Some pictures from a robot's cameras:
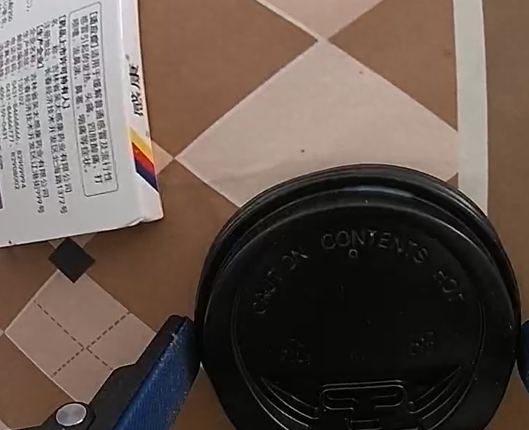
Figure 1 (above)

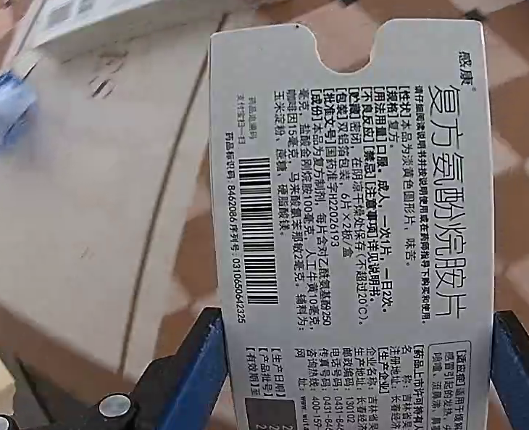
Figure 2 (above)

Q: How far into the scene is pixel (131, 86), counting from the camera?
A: Somewhere near 30.9 centimetres.
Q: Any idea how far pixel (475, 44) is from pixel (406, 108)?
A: It's about 2.6 centimetres.
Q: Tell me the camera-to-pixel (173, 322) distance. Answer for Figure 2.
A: Somewhere near 26.3 centimetres.
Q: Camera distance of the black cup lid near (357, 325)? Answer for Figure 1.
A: Approximately 10.0 centimetres.
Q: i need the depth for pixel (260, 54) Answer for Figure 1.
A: Estimated at 11.2 centimetres.
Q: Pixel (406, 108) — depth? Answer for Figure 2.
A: Maybe 10.3 centimetres.
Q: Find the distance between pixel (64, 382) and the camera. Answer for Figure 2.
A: The camera is 28.4 centimetres from pixel (64, 382).
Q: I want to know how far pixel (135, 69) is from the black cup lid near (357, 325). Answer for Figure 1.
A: I get 8.8 centimetres.
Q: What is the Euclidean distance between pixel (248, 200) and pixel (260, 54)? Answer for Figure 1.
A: Roughly 3.8 centimetres in a straight line.
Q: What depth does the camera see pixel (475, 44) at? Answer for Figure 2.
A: Roughly 9.9 centimetres from the viewpoint.
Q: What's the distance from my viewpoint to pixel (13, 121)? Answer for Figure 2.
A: Approximately 32.9 centimetres.
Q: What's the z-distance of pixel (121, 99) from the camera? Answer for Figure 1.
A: It's roughly 11.1 centimetres from the lens.
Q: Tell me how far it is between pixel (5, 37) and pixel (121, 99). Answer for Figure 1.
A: I get 5.4 centimetres.
